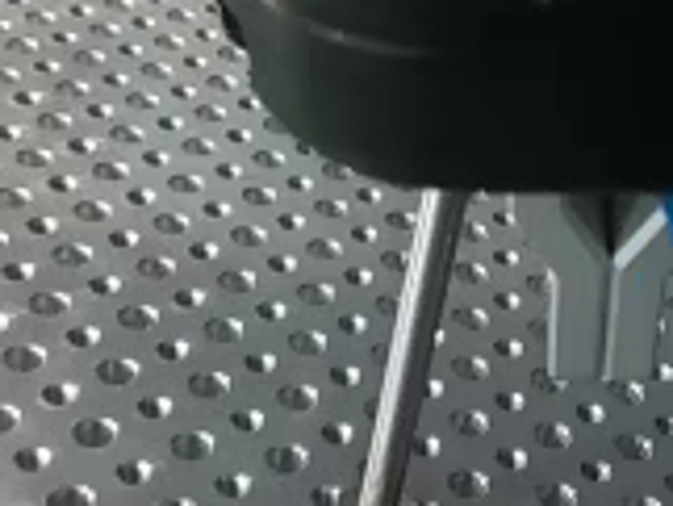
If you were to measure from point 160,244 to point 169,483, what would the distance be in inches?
3.32

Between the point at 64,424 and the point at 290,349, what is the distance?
0.056 metres

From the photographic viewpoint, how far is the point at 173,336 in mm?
305

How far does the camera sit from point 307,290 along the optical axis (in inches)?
12.95

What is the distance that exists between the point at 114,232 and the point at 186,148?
0.049 metres

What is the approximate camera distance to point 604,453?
0.290 m

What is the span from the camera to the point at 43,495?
261 millimetres

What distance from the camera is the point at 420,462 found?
0.922 feet

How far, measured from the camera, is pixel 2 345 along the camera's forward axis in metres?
0.295

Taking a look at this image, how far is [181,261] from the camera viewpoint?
32.9 centimetres

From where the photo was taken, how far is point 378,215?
14.11 inches

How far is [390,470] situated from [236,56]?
21.2 centimetres

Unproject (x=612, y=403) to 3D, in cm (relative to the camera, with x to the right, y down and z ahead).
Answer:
(6.7, 3.7, 30.5)

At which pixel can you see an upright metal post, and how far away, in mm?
(399,391), 233 mm

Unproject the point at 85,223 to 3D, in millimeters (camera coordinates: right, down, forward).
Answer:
(-63, -7, 337)
